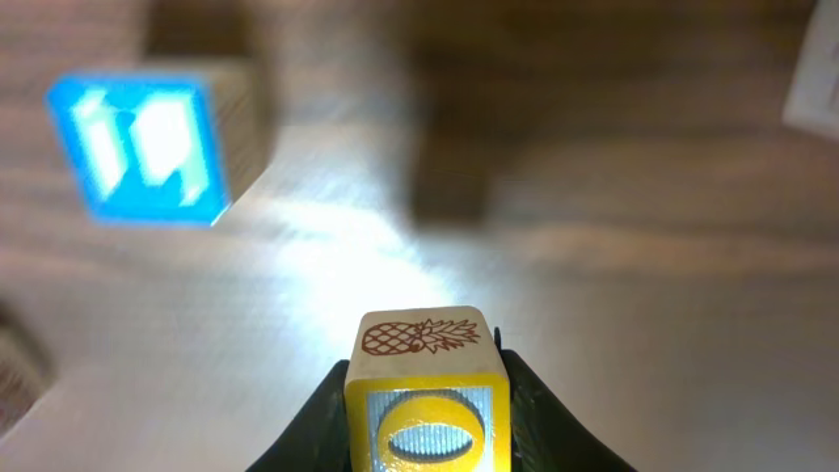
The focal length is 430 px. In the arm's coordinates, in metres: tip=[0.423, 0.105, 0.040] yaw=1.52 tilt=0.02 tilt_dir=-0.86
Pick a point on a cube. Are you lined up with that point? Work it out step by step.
Cube: at (426, 387)
Spot straight below the gripper: (414, 390)
Error right in the image ≈ 0.002 m
Error up in the image ≈ 0.013 m
Image right, in the arm's axes = (cos(yaw), sin(yaw)) = (cos(1.52), sin(1.52)) = (0.051, 0.999)
Image up, in the arm's axes = (-sin(yaw), cos(yaw)) = (-0.999, 0.051)
Move = error right * image right + error up * image up = 0.002 * (0.051, 0.999) + 0.013 * (-0.999, 0.051) = (-0.013, 0.003) m
New position = tip + move = (0.423, 0.105) + (-0.013, 0.003) = (0.410, 0.108) m
Distance to move = sqrt((-0.013)^2 + 0.003^2) = 0.013 m
Lined up (within 0.02 m)? 0.013 < 0.02, so yes
